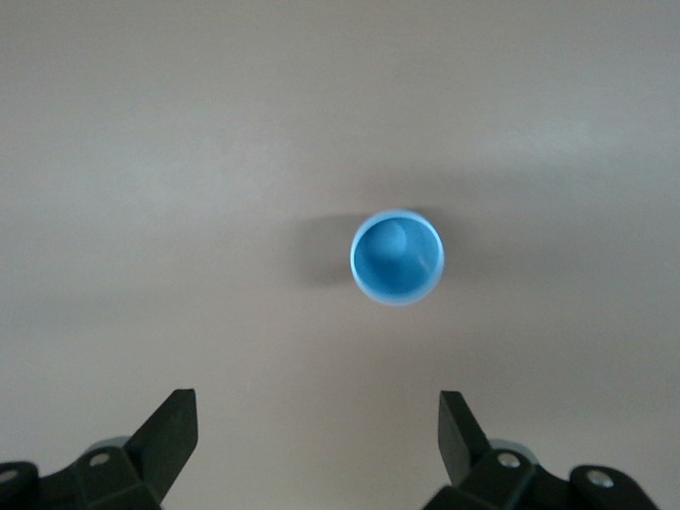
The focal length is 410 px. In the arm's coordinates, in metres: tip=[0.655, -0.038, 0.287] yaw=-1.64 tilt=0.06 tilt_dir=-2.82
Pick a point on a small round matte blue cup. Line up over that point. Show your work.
Small round matte blue cup: pixel (397, 249)
Going straight down, the gripper lands at: (327, 277)
Offset right in the image ≈ 0.076 m
Offset up in the image ≈ 0.030 m
Image right, in the arm's axes = (cos(yaw), sin(yaw)) = (cos(-1.64), sin(-1.64)) = (-0.069, -0.998)
Image up, in the arm's axes = (-sin(yaw), cos(yaw)) = (0.998, -0.069)
Move = offset right × image right + offset up × image up = 0.076 × (-0.069, -0.998) + 0.030 × (0.998, -0.069) = (0.025, -0.078) m
Goal = tip + move = (0.655, -0.038) + (0.025, -0.078) = (0.680, -0.116) m
Length of the move = √(0.025² + (-0.078)²) = 0.082 m
Lined up already (within 0.02 m)? 0.082 ≥ 0.02, so no
